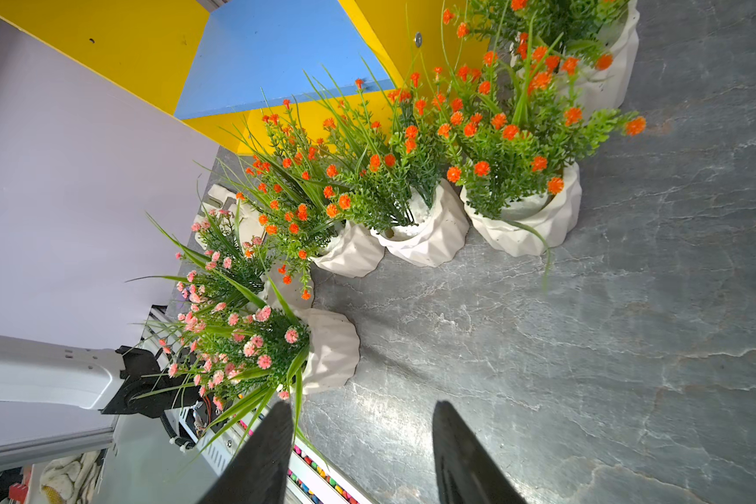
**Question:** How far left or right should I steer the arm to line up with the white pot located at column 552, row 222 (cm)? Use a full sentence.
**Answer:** The side-to-side move that centers the gripper on the white pot located at column 552, row 222 is 14.6 cm to the right.

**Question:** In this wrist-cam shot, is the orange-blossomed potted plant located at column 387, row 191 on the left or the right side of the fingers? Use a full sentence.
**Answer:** From the hand's current position, the orange-blossomed potted plant located at column 387, row 191 is to the right.

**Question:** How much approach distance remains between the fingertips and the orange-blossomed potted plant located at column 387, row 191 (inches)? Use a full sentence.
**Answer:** For the fingertips to be even with the orange-blossomed potted plant located at column 387, row 191, the arm must advance 6.6 in.

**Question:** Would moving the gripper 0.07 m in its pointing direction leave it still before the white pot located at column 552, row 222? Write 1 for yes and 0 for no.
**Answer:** 1

